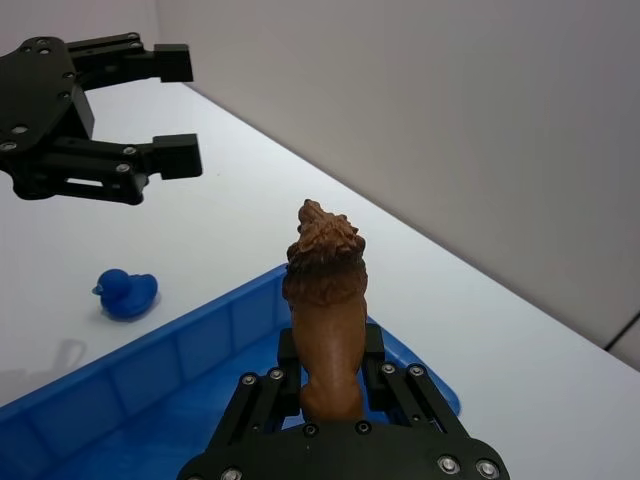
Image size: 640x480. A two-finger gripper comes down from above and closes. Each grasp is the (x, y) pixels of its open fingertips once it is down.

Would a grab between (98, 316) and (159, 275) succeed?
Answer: Yes

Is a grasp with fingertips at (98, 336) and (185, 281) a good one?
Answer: No

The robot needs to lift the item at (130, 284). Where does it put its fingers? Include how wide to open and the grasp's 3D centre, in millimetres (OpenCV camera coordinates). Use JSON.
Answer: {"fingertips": [[87, 313], [167, 277]], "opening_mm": 75, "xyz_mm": [-178, 51, 370]}

